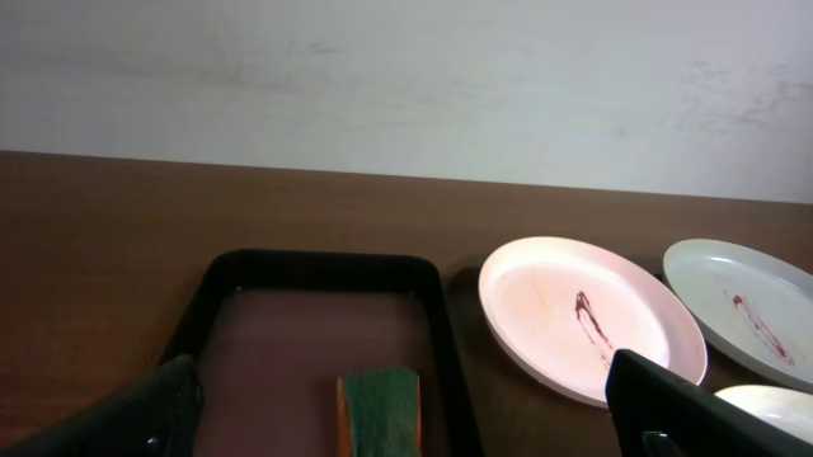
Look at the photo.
A hand reaching in from which edge of the photo is less likely to knock the smeared plate @ (778, 405), left or right? Return JSON.
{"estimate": "left"}
Drag the smeared plate @ (778, 405) horizontally toward the nearest side edge of the frame. Which of its sides is at the front, left or right? Return JSON.
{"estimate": "right"}
